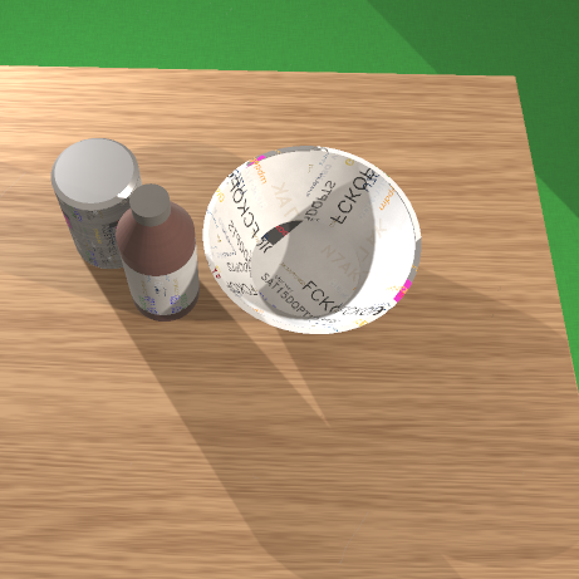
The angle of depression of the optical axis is 63°.
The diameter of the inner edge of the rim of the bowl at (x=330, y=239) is 0.180 m.
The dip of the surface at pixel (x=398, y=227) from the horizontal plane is 59°.
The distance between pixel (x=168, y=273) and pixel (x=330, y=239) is 0.189 m.
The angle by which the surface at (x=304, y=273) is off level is 0°.
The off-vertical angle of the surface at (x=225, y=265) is 32°.
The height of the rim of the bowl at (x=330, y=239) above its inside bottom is 0.061 m.
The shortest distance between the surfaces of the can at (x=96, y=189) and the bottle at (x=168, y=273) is 0.010 m.
